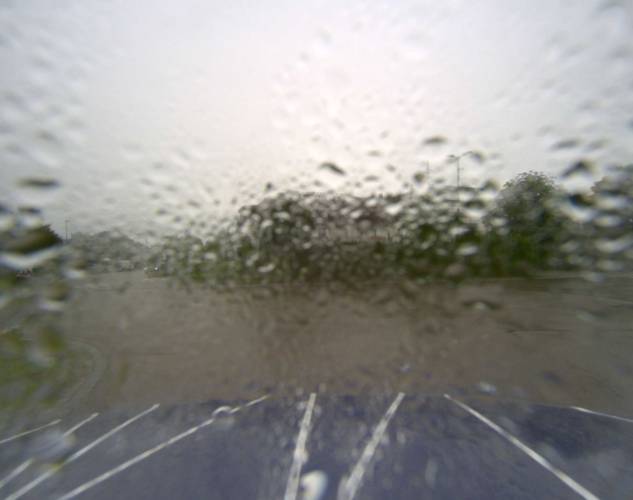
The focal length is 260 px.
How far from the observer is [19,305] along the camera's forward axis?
40.3 ft

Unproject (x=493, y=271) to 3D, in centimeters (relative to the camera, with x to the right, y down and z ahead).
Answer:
(1216, 148, 1798)

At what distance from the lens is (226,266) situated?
728 inches

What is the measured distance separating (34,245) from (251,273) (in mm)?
16963

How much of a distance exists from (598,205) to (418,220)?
1151 inches

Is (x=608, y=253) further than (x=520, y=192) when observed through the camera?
No

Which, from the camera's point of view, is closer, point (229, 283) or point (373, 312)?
point (373, 312)

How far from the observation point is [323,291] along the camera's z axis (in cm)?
1856

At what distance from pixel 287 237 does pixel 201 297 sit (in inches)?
403

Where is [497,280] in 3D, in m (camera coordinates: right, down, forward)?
(11.64, 2.02, 16.90)

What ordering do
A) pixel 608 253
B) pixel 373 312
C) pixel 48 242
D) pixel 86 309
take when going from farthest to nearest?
pixel 48 242 → pixel 608 253 → pixel 86 309 → pixel 373 312

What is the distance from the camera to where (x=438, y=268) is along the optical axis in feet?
59.2

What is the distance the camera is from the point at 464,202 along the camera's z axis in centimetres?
7012

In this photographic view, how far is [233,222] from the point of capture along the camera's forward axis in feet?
139

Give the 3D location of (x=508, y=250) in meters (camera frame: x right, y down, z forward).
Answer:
(13.13, 0.04, 18.05)

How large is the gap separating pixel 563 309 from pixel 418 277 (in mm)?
10137

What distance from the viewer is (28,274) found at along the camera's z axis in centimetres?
2062

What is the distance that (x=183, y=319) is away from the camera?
799 centimetres

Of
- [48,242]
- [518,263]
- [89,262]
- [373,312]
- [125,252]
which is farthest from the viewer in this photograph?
[125,252]

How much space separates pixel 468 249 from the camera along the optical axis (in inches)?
709

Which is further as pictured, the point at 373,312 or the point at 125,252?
the point at 125,252

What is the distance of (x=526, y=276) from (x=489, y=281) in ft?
8.70

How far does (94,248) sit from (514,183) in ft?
194
